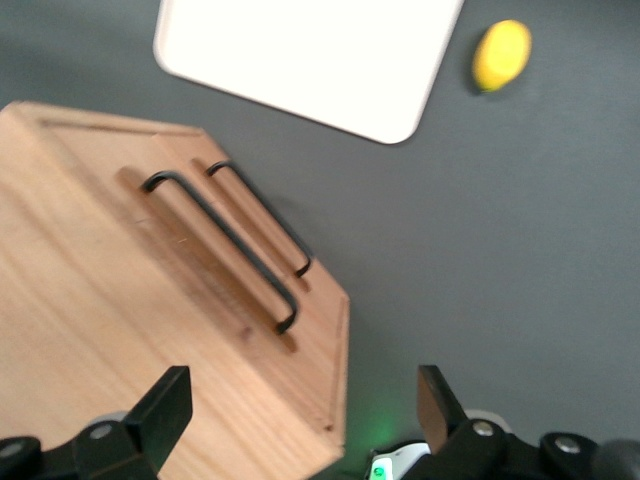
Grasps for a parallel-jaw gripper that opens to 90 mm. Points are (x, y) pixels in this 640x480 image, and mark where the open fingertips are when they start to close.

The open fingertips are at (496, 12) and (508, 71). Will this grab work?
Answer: No

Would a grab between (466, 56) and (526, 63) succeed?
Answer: Yes

